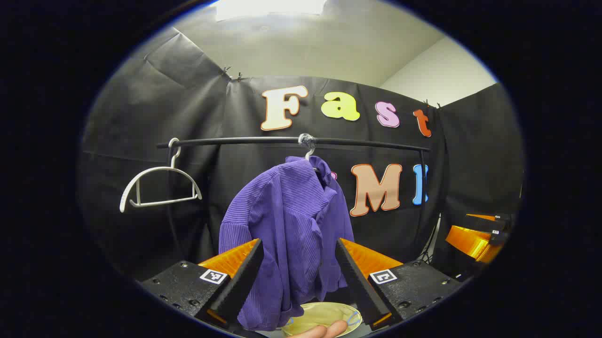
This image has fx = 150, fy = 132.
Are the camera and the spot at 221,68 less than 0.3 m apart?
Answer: no
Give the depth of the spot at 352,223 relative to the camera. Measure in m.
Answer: Around 0.652 m.
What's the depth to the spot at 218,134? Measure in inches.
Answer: The spot at 218,134 sits about 25.5 in away.
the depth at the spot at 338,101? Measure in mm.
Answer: Close to 759 mm.
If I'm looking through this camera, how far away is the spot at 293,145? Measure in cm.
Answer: I'd say 70.5 cm.
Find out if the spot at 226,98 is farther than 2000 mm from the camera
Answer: no
